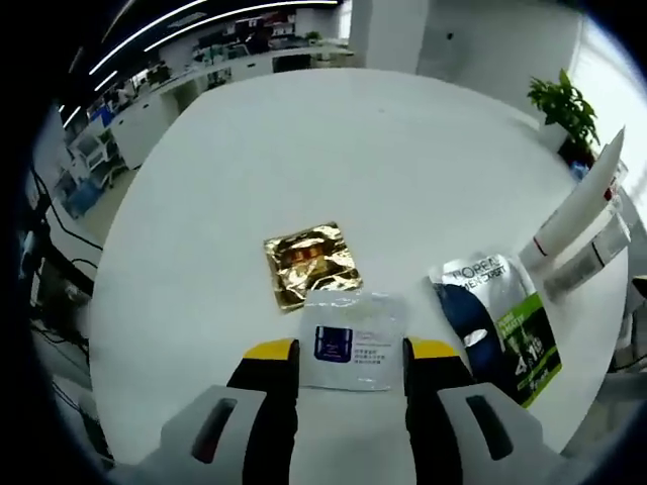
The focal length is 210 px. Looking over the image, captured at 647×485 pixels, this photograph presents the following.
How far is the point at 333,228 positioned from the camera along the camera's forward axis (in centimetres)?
18.1

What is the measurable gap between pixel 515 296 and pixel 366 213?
16.3 cm

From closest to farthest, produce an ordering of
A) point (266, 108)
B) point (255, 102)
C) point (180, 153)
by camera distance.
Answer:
1. point (180, 153)
2. point (266, 108)
3. point (255, 102)

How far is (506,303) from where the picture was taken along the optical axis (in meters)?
0.144

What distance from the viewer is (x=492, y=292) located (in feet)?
0.492

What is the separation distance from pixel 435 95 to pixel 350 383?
2.408 ft

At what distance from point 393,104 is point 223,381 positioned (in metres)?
0.520

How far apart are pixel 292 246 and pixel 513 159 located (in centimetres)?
46.1

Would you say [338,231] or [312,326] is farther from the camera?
[338,231]

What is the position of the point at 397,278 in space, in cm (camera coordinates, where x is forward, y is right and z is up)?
(15.9, 4.0, -2.2)

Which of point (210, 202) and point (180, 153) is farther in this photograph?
point (180, 153)

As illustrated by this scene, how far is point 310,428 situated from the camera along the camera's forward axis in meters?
0.098

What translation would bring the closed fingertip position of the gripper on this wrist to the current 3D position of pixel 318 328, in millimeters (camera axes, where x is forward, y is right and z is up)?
(10, -15, -2)

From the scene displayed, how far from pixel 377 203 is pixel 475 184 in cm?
15.4

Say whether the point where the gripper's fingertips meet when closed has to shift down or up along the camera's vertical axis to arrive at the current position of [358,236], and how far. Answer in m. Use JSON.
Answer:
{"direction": "up", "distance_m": 0.061}

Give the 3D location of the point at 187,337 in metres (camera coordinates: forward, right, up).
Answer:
(0.120, -0.120, -0.068)

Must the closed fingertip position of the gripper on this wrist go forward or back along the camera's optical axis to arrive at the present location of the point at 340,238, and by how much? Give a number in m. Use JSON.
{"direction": "forward", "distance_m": 0.052}

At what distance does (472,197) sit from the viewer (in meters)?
0.221

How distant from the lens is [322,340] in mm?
131

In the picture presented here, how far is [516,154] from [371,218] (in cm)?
44.4

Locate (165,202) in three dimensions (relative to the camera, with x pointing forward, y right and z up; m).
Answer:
(0.192, -0.225, 0.058)

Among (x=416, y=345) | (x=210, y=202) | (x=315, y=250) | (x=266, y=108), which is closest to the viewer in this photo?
(x=416, y=345)

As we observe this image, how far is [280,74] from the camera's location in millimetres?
569

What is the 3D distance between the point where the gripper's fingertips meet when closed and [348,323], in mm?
14

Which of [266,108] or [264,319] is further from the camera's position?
[266,108]

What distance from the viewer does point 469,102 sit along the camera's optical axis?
0.544 m

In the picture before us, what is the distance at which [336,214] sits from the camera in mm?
190
